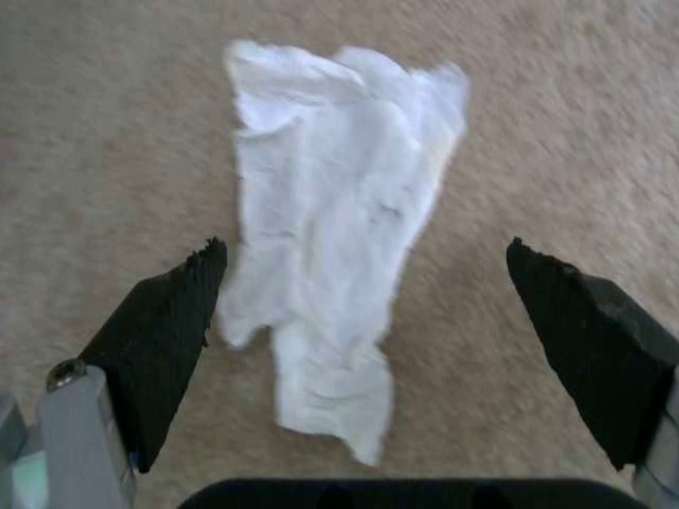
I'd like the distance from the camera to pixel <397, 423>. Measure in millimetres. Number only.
128
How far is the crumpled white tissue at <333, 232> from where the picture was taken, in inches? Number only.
5.4
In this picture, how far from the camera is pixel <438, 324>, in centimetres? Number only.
13.5
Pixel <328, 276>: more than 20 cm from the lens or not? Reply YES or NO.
NO.
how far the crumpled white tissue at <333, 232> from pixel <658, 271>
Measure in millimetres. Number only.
126
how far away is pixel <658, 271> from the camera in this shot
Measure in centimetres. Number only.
13.1
